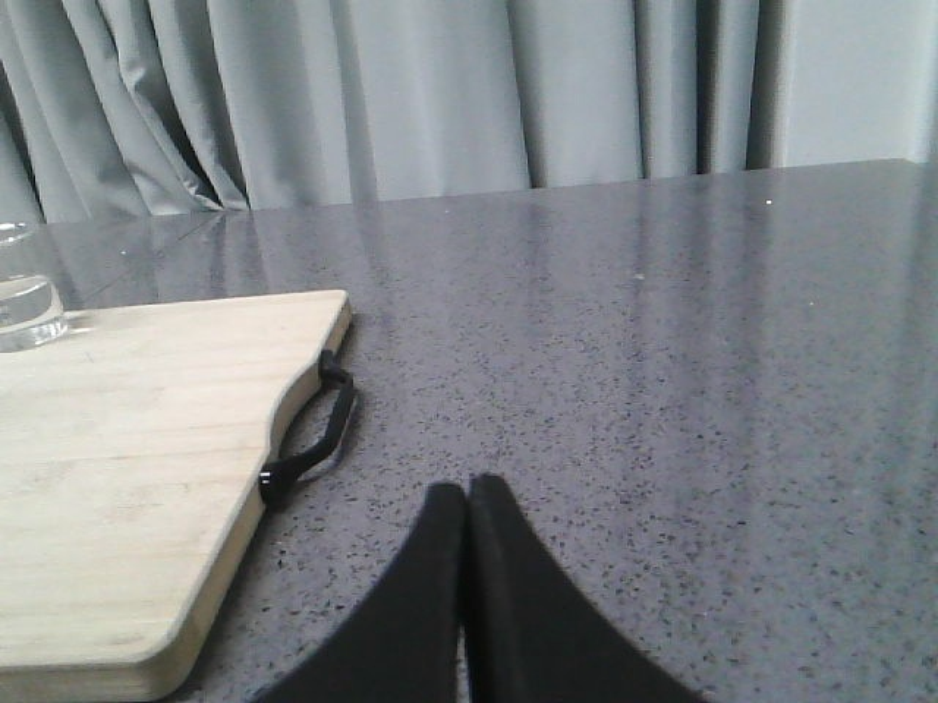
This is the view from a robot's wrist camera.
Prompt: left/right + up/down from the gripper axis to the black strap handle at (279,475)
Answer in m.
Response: left: 0.072 m, down: 0.072 m

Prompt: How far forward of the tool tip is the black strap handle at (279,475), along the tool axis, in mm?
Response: 136 mm

